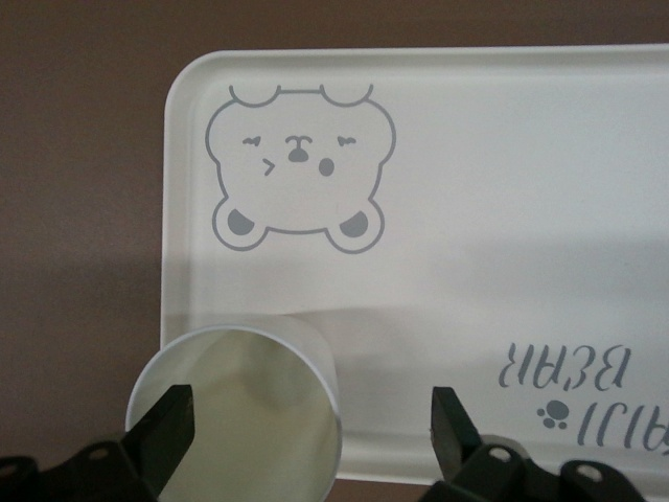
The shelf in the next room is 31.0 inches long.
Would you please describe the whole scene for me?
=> A pale tray with grey printed artwork and lettering rests on a brown surface. A white cup is at the lower left, and two black gripper fingers reach in from the bottom edge.
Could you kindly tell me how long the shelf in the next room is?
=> The shelf in the next room is 31.0 inches long.
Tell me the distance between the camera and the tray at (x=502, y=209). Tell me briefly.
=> 0.210 m from the camera.
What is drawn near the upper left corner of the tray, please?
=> A grey cartoon bear, upside down
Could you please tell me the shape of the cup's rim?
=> Round, like a circle
